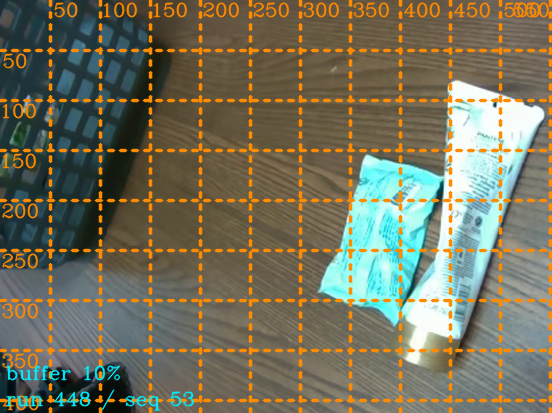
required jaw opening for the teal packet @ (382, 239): 66 millimeters.
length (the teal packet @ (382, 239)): 123 millimeters.
